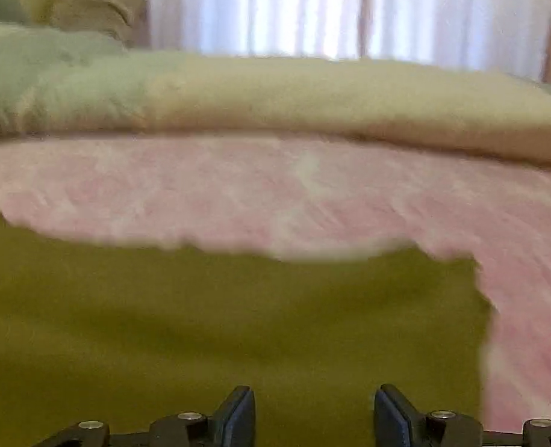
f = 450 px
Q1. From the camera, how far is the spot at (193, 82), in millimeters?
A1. 743 millimeters

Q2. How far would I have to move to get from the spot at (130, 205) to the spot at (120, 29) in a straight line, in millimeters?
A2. 1593 millimeters

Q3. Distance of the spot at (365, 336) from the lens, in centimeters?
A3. 20.4 centimeters

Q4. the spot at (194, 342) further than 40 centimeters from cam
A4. nope

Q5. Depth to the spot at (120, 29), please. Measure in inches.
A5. 68.0 inches

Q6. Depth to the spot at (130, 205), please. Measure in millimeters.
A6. 461 millimeters

